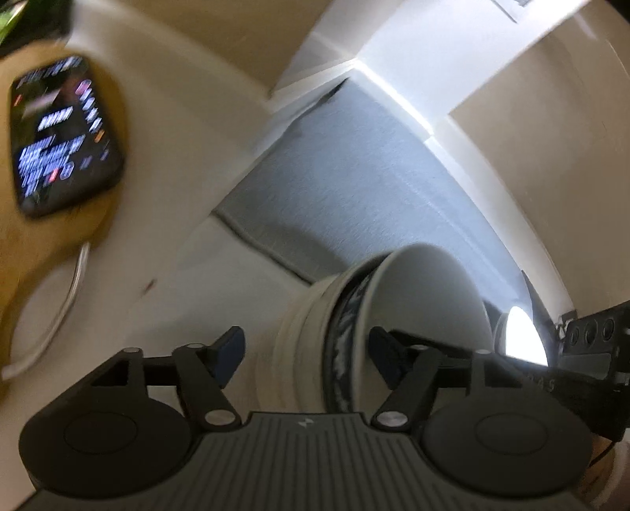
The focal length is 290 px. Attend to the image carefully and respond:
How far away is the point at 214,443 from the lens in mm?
50

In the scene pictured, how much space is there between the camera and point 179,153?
8.08 inches

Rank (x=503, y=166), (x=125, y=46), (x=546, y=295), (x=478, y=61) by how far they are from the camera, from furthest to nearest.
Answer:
1. (x=546, y=295)
2. (x=503, y=166)
3. (x=478, y=61)
4. (x=125, y=46)

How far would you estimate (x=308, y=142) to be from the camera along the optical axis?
0.29 meters

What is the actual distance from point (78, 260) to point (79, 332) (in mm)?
44

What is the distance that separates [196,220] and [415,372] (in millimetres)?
179

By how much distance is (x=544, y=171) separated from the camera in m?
0.43

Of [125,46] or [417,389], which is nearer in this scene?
[417,389]

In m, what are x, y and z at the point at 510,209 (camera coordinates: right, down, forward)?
(0.406, -0.107, 0.508)

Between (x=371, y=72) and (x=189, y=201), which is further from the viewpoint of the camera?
(x=371, y=72)

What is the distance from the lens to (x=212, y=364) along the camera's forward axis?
95mm

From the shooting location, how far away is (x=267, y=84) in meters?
0.21

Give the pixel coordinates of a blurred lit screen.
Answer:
[67, 138]

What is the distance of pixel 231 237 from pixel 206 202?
3.4 cm

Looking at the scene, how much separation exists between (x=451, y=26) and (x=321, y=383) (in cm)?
42.7

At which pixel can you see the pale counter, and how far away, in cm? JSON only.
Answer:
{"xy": [189, 267], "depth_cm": 18.7}

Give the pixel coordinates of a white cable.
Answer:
[59, 315]

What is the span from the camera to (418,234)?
341mm

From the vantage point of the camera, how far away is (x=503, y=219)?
50.3 cm

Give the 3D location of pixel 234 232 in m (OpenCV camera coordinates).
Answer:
(-0.061, -0.022, 0.218)
